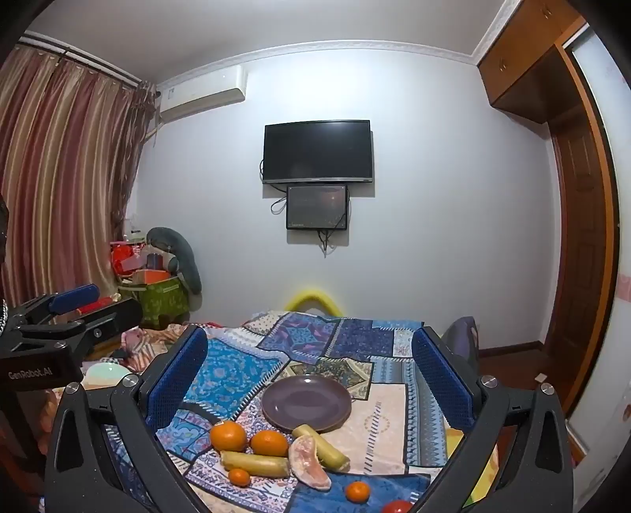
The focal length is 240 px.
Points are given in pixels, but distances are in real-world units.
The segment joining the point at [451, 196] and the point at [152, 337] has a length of one hundred ninety-seven centimetres.
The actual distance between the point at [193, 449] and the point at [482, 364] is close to one hundred ninety-nine centimetres.
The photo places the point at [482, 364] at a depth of one hundred forty-three centimetres.
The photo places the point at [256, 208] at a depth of one hundred sixty-seven centimetres.
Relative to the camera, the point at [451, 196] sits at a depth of one hundred forty-two centimetres.
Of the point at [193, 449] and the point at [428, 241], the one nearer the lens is the point at [193, 449].
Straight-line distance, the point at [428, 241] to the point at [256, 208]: one hundred twenty centimetres.
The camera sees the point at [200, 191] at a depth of one hundred seventy-three centimetres.
